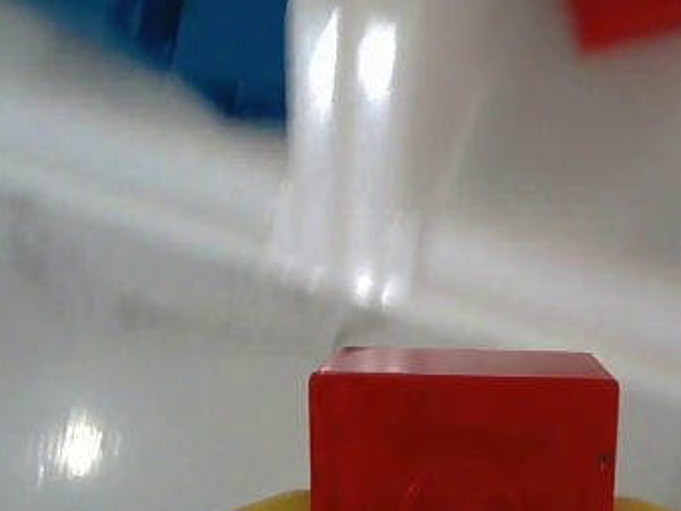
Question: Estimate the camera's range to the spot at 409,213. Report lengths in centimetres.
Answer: 14.4

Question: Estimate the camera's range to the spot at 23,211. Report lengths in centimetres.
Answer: 22.1

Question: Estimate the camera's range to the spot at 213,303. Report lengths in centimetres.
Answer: 20.4

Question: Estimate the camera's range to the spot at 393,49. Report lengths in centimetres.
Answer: 12.1

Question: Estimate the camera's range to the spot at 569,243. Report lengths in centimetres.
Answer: 18.2

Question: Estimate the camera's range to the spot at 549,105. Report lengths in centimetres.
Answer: 18.8

